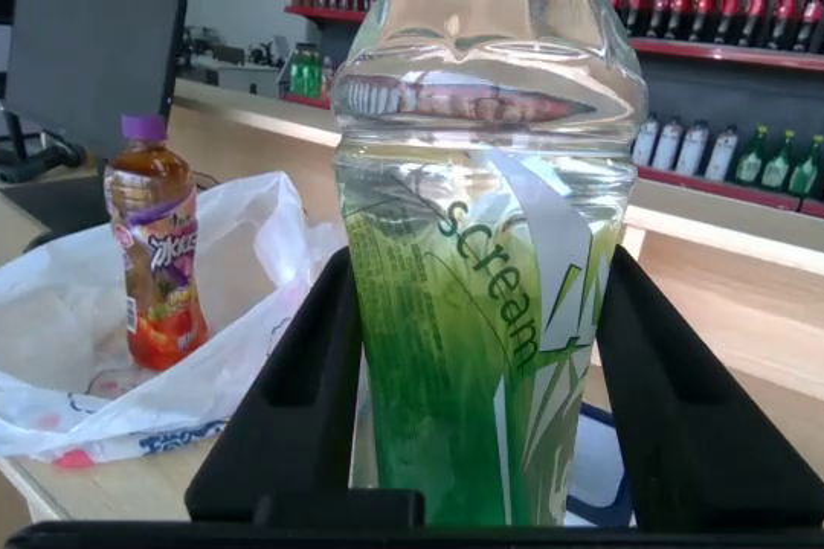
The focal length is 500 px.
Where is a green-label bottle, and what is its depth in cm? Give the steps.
Pixel: (751, 160)
Edge pixels: (742, 184), (764, 127)
Apparent size = √((764 - 742)² + (184 - 127)²) = 61 px
Physical size ≈ 20.4 cm
Distance from the camera = focal length × physical size / apparent size = 500 × 20.4 / 61 = 167.2 cm
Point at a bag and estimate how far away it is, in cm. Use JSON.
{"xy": [58, 403], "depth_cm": 35.9}
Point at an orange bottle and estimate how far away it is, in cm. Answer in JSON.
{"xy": [150, 189], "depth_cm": 38.0}
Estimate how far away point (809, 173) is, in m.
1.672
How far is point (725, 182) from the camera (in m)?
1.754
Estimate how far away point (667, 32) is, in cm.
176.1
